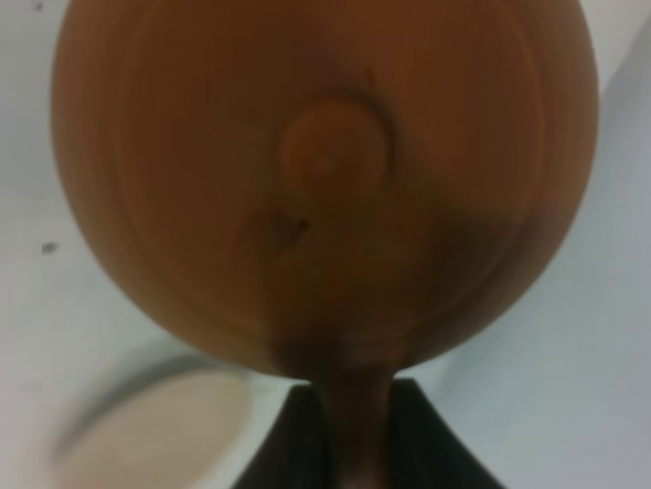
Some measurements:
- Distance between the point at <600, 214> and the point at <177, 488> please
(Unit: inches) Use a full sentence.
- Measured in 3D, the distance from the point at <600, 214> to the point at <177, 488> is 13.3in.
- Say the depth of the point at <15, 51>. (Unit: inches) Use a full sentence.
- The point at <15, 51> sits 7.3in from the camera.
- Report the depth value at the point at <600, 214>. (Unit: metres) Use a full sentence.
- From the viewpoint of this photo, the point at <600, 214> is 0.481m away.
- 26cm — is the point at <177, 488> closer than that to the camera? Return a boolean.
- False
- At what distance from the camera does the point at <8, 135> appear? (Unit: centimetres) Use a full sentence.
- The distance between the lens and the point at <8, 135> is 19.9cm.
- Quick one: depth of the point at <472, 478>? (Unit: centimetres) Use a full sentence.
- The point at <472, 478> has a depth from the camera of 8.4cm.
